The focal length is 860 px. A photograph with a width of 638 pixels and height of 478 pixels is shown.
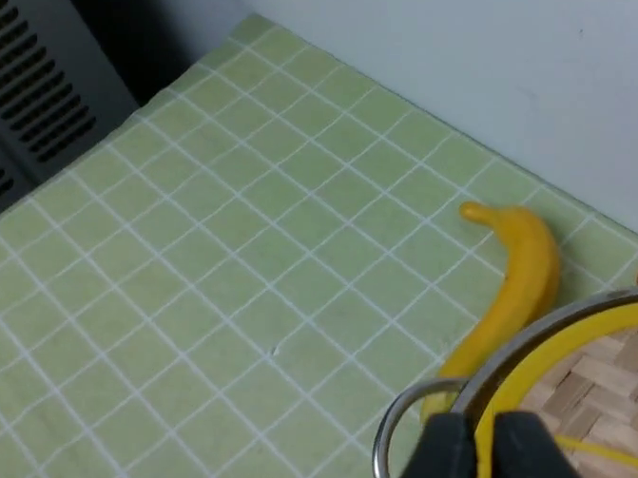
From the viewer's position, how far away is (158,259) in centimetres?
65.6

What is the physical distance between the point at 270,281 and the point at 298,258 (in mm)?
25

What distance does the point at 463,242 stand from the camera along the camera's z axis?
579 mm

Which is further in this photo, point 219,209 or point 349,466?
point 219,209

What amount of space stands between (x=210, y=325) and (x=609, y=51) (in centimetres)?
31.6

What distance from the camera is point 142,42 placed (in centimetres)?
110.9

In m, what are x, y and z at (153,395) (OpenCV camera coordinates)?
(-0.105, 0.101, 0.578)

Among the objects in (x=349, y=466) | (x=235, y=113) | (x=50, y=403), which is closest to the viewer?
(x=349, y=466)

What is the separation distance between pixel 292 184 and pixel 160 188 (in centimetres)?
11.1

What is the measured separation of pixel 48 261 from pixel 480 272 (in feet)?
1.088

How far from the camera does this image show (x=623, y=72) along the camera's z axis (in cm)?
46.0

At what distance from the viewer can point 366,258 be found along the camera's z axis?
1.955 feet

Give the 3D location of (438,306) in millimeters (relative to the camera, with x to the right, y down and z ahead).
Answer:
(77, 44, 552)

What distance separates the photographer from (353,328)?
56.3 cm

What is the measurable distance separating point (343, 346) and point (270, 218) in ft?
0.442

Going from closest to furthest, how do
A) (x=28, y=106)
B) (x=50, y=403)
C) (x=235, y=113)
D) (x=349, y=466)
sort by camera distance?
(x=349, y=466)
(x=50, y=403)
(x=235, y=113)
(x=28, y=106)

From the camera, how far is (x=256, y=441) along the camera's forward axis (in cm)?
53.3

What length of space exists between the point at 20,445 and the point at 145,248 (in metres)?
0.162

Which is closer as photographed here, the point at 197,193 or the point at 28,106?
the point at 197,193

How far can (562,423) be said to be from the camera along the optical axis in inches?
16.00

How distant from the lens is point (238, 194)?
675 mm

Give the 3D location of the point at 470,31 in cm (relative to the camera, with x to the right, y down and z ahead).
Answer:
(9.5, -13.1, 54.0)
